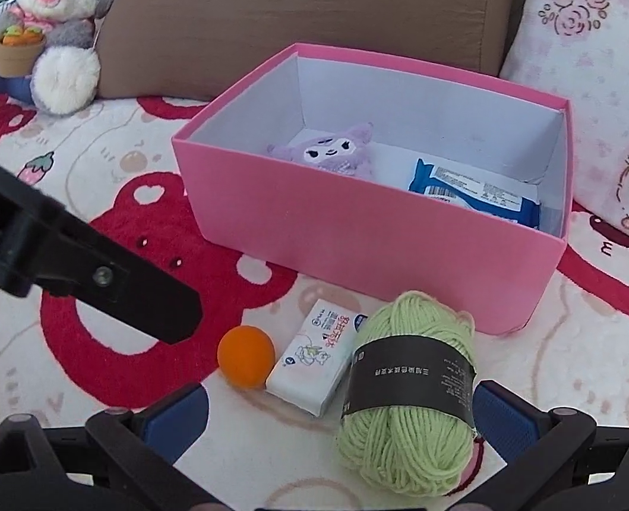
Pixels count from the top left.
Estimate depth: point (257, 122). Reply in plain English.
Point (257, 122) sits about 0.421 metres away.
need distance point (556, 195) to point (85, 259)
Reply in plain English.
Roughly 0.326 metres in a straight line.
please estimate depth for point (499, 34)
Reply in plain English.
0.389 metres or so.
